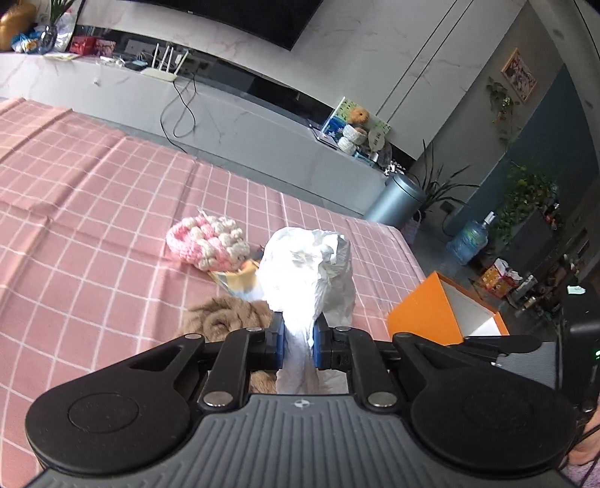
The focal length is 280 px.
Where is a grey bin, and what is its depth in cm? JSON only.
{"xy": [403, 197], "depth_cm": 153.8}
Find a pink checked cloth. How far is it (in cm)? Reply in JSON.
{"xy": [94, 290], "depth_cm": 22.9}
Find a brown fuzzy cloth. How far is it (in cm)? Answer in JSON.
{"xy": [221, 315], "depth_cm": 23.2}
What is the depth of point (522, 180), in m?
1.887
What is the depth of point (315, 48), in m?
1.292
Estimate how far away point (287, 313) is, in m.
0.123
